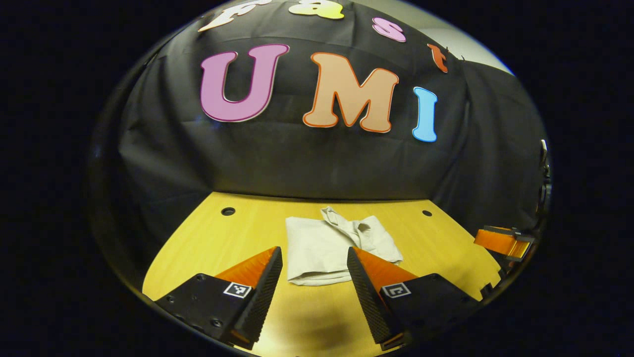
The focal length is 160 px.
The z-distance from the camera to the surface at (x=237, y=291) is 5 centimetres.
